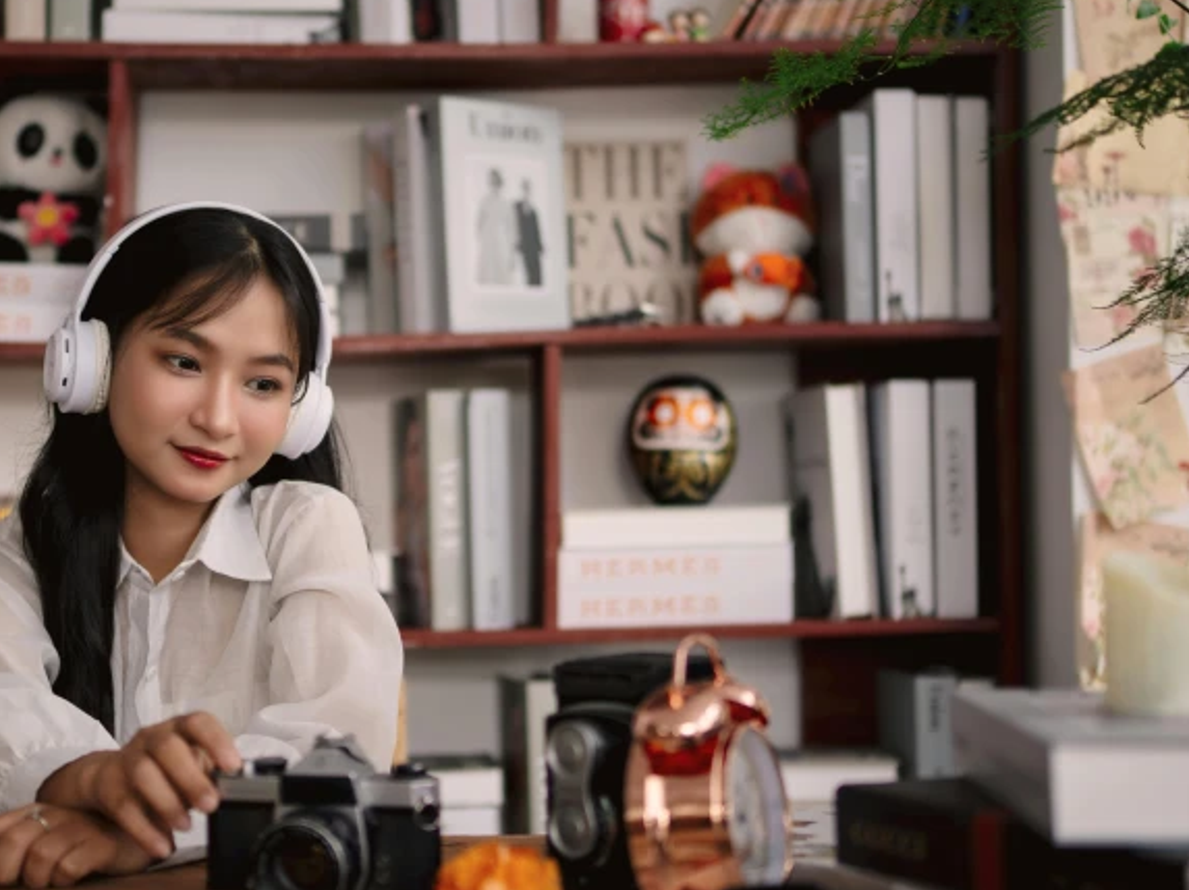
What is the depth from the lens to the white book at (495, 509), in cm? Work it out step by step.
Edges: (488, 389), (494, 630)
Physical size across the view ≈ 33.9 cm
Size in the image = sqrt((494 - 488)^2 + (630 - 389)^2) = 241 px
Focal length ≈ 1490 px
Depth = focal length * physical size / size in the image = 1490 * 33.9 / 241 = 209.6 cm
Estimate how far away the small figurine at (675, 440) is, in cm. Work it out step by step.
Edges: (681, 374), (681, 505)
Physical size across the view ≈ 18.7 cm
Size in the image = 505 - 374 = 131 px
Depth = focal length * physical size / size in the image = 1490 * 18.7 / 131 = 212.7 cm
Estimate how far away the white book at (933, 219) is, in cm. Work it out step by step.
Edges: (933, 95), (938, 317)
Physical size across the view ≈ 31.3 cm
Size in the image = sqrt((938 - 933)^2 + (317 - 95)^2) = 222 px
Depth = focal length * physical size / size in the image = 1490 * 31.3 / 222 = 210.1 cm
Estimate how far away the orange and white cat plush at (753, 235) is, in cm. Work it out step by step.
Edges: (753, 168), (753, 323)
Physical size across the view ≈ 22.4 cm
Size in the image = 323 - 168 = 155 px
Depth = focal length * physical size / size in the image = 1490 * 22.4 / 155 = 215.3 cm
